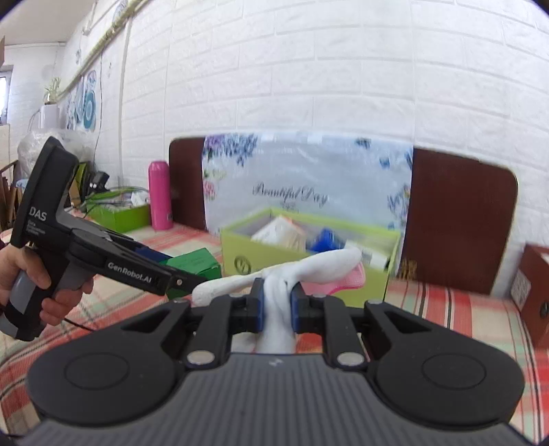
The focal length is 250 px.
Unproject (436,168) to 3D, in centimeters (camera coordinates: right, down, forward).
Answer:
(27.4, -9.1, 36.4)

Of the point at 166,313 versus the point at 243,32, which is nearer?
the point at 166,313

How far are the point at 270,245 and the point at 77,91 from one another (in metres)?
1.706

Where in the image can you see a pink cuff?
[350, 278]

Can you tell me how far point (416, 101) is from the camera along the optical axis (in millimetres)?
369

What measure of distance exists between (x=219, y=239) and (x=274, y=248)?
0.282 metres

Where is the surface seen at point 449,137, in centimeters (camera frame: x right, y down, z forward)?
(30.7, -14.9, 35.4)

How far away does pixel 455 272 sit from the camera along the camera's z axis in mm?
377

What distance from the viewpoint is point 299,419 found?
0.037 m

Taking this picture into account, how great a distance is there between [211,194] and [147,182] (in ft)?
1.172

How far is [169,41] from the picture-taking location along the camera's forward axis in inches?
24.49

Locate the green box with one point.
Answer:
(195,263)

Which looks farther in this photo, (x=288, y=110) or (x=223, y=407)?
(x=288, y=110)

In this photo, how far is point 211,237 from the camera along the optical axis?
0.629 metres

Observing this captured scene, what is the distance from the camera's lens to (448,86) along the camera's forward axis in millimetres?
327

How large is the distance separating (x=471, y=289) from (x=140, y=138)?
104.6cm

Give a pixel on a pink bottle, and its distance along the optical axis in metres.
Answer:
[159,196], 0.658 metres

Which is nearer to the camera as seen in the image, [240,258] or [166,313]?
[166,313]

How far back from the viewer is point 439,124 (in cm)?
35.8

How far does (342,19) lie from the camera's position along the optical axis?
38.1cm
